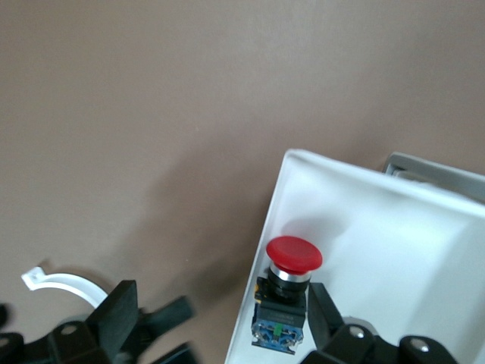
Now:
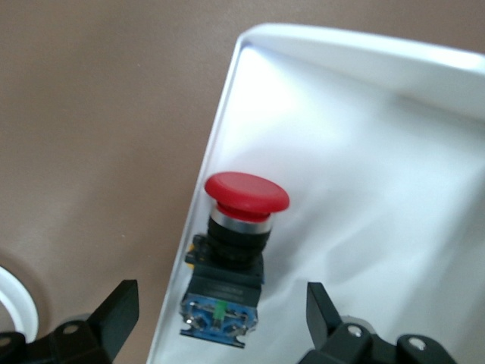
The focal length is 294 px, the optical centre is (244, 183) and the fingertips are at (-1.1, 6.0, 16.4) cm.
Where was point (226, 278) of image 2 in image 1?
[282, 309]
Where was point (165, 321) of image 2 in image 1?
[237, 335]
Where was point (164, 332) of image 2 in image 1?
[236, 342]
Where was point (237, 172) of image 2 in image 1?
[286, 236]
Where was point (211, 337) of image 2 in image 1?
[272, 347]
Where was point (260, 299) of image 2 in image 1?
[304, 323]
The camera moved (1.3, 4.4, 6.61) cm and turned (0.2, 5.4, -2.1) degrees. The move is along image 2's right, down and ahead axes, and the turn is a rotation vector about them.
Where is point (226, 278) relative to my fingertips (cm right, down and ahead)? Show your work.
Match in image 1: (282, 309)
Lens distortion: small
With the camera's turn undone = (282, 309) rotated by (-0.2, -5.4, 2.1) degrees = (250, 310)
Parallax in y = 310 − 278 = 32 px
Pixels from centre = 310 − 183 = 127 px
Depth = (focal length × move down − pixels from centre × move ahead) / parallax = (294 × 4.4 − 127 × 6.61) / 32 = (1293.6 − 839.47) / 32 = 454.13 / 32 = 14.2 cm
Right of the camera = (x − centre x) × depth / focal length = (226 − 244) × 14.2 / 294 = -0.9 cm
Down from the camera = (y − centre y) × depth / focal length = (278 − 183) × 14.2 / 294 = 4.6 cm
From the fingertips = (right, down, depth) − fingertips = (-0.9, 4.6, 14.2) − (-1.1, 6.0, 16.4) = (0.2, -1.4, -2.2) cm
If I closed now, would that point be between the fingertips? maybe
